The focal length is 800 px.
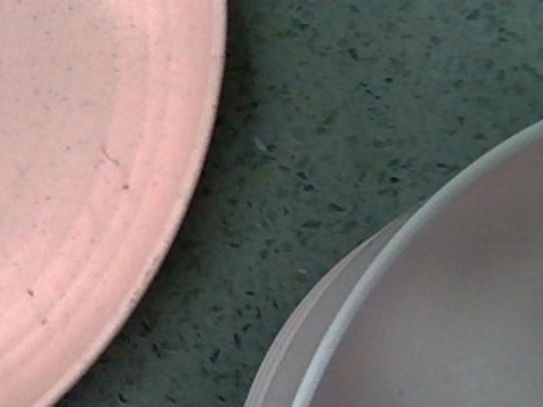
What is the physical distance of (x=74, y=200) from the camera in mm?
191

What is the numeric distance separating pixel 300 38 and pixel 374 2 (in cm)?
1.9

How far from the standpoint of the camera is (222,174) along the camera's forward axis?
19.5 centimetres

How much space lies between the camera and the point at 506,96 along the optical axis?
0.635 feet

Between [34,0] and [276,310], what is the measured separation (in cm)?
10.1

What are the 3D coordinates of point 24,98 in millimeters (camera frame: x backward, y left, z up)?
(-200, 63, 27)

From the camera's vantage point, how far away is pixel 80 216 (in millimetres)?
190

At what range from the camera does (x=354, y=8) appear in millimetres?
202

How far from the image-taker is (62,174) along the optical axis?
0.194 meters

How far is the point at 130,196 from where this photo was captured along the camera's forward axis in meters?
0.184

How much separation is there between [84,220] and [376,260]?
4.36 inches

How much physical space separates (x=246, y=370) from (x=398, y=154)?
2.40 inches

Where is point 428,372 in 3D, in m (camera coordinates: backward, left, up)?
(-0.148, -0.028, -0.031)

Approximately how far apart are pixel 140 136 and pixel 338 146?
0.153 ft

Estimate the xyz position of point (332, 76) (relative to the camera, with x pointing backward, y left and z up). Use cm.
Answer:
(-19.8, -1.4, 3.0)

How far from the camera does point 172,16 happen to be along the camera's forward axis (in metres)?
0.188

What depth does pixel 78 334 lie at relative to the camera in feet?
0.561

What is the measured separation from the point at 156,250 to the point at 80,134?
0.050m
